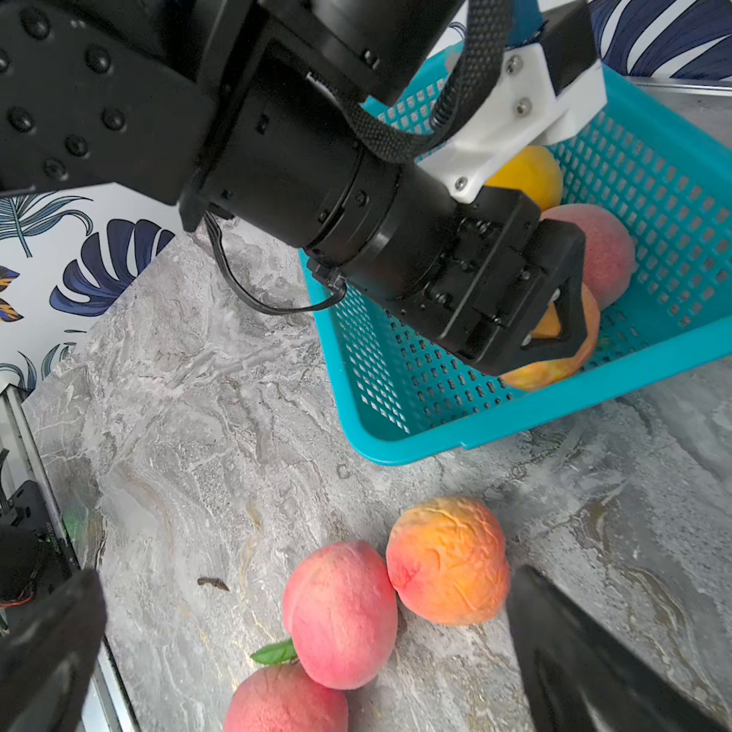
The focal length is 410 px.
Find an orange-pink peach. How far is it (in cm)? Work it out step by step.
Location: (445, 562)
Opposite edges: (388, 572), (505, 553)
Apparent size = √((505 − 388)² + (572 − 553)²) = 119 px
Physical size ≈ 6.9 cm
Depth = focal length × physical size / apparent size = 410 × 6.9 / 119 = 23.8 cm
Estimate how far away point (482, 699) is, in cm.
24.9
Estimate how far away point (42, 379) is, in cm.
67.3
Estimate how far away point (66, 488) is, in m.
0.49
